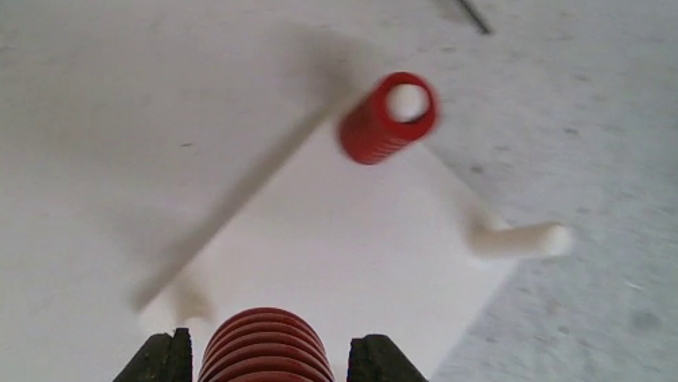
Teleop here, how wide is the white peg seen at (406, 99) so I can set the jaws?
A) 16 mm B) 30 mm
Answer: A
